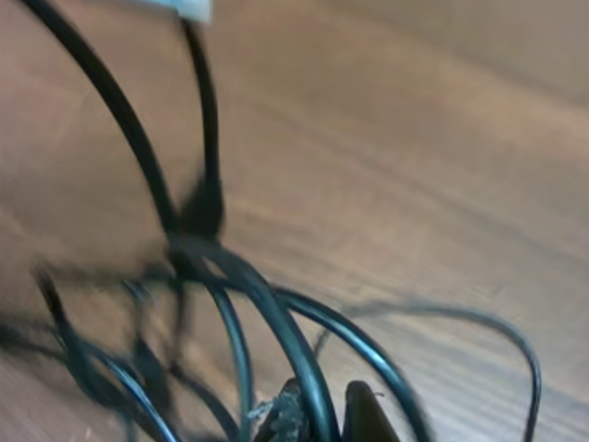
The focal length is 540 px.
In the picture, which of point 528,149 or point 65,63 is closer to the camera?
point 528,149

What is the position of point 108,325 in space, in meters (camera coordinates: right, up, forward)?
(-0.135, -0.076, 0.406)

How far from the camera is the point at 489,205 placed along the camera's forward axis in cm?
42.7

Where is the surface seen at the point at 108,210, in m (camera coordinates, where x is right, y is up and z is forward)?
(-0.154, 0.009, 0.460)

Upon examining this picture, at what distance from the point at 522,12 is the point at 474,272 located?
241mm

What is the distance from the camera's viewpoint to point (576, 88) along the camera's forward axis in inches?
18.57

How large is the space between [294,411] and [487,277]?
1.144ft

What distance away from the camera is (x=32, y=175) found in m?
0.489

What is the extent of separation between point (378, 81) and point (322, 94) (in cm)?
5.7

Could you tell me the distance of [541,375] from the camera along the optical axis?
0.353 m

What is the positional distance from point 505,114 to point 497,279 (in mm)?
170

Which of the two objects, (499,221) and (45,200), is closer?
(499,221)

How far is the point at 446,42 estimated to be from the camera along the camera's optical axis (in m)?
0.528

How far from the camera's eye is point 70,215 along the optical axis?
1.516 ft

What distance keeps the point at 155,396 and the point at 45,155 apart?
0.253m

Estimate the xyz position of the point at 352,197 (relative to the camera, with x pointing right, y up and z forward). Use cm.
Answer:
(4.9, 2.0, 44.4)

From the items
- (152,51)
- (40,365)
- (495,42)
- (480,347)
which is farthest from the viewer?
(152,51)

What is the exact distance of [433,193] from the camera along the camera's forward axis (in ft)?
1.439

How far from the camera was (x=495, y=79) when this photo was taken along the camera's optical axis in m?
0.500

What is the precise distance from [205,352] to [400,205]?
18.9cm

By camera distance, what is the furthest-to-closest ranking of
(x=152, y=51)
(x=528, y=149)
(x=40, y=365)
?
(x=152, y=51) → (x=528, y=149) → (x=40, y=365)

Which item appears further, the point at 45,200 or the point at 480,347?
the point at 45,200

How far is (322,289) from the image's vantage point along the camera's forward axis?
40.3 cm
